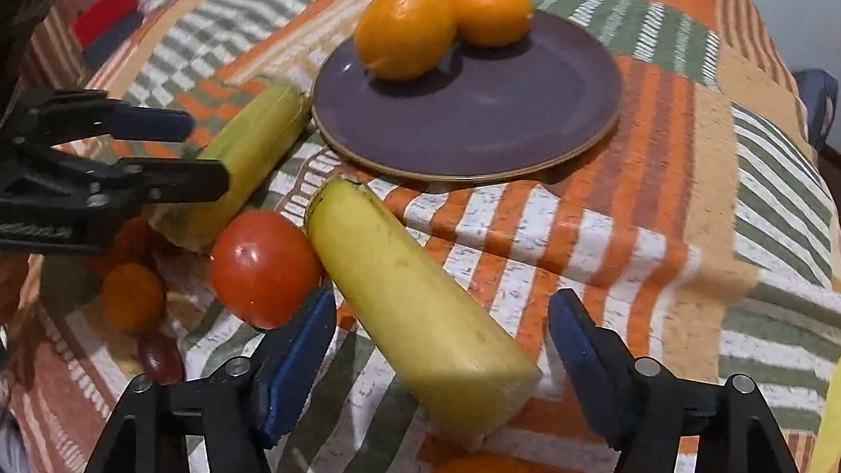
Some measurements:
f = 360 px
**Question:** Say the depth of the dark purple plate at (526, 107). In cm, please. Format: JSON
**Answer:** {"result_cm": 19.5}

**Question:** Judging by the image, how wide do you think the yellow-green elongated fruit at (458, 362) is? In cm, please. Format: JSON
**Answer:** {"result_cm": 3.3}

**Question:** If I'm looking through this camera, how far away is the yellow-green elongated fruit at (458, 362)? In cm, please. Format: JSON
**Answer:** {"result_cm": 9.3}

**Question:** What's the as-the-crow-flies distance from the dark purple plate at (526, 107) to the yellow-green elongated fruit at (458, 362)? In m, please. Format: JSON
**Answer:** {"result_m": 0.149}

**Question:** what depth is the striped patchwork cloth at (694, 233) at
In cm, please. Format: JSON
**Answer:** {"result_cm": 15.0}

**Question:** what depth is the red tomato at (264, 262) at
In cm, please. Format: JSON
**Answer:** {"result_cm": 11.5}

